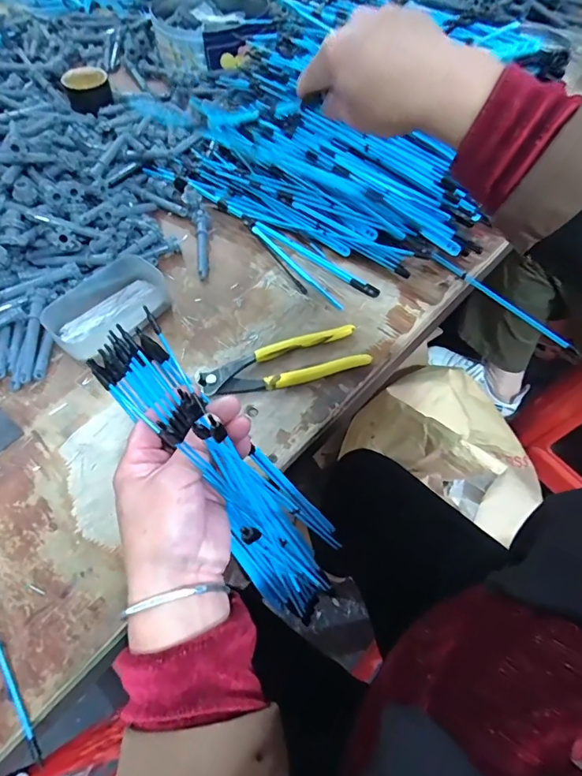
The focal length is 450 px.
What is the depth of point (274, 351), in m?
0.42
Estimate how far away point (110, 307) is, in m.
0.44
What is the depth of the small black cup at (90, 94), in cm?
66.1
